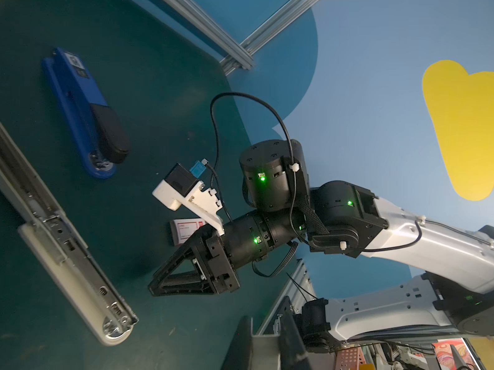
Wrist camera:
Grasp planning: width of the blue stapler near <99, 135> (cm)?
Just about 5.5 cm.
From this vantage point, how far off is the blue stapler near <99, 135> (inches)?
Around 9.8 in.
